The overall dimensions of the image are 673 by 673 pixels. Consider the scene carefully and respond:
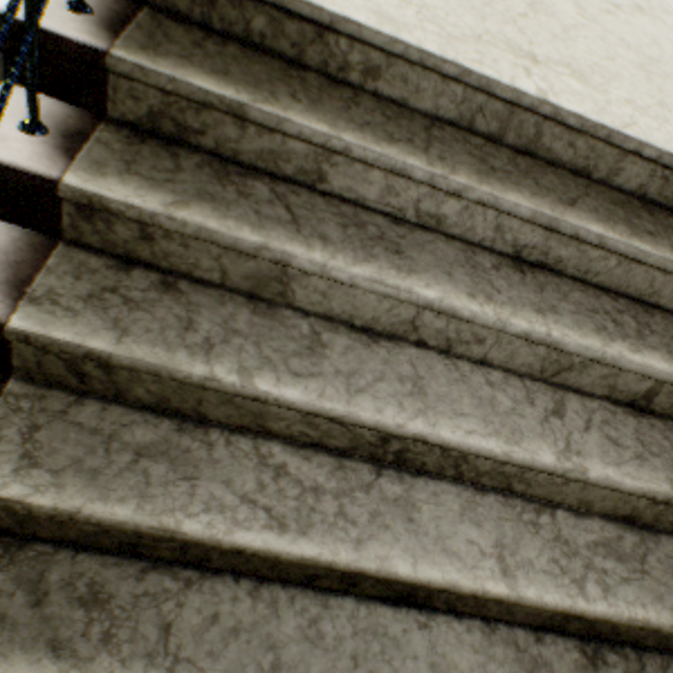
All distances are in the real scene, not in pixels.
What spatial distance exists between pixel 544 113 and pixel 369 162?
0.56 m

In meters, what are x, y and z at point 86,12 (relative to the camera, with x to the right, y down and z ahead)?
(-0.57, -0.76, 1.94)

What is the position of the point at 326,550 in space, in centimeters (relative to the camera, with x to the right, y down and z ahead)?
(-2, 49, 163)

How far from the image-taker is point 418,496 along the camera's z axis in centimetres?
180

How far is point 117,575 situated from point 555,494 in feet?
3.58

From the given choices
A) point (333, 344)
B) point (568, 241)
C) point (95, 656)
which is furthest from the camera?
point (568, 241)

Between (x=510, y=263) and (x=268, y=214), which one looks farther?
(x=510, y=263)

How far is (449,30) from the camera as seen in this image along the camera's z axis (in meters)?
2.18

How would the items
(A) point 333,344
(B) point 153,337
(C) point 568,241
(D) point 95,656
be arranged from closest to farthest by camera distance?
(D) point 95,656, (B) point 153,337, (A) point 333,344, (C) point 568,241

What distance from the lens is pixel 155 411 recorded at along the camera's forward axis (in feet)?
5.91

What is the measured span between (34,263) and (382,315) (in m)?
0.80

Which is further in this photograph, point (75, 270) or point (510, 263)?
point (510, 263)

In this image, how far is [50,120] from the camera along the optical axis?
6.26 ft

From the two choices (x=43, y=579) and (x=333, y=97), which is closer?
(x=43, y=579)

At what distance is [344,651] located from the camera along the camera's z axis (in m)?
1.64

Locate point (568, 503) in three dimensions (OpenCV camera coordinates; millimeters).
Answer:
(647, 464, 1884)

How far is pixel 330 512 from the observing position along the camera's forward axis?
67.0 inches

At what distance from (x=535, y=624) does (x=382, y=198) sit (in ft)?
4.00

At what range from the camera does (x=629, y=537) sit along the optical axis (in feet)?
6.11

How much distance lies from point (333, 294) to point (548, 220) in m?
0.63

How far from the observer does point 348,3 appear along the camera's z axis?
2067mm

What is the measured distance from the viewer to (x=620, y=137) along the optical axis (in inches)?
81.0

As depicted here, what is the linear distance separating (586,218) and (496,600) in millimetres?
1085
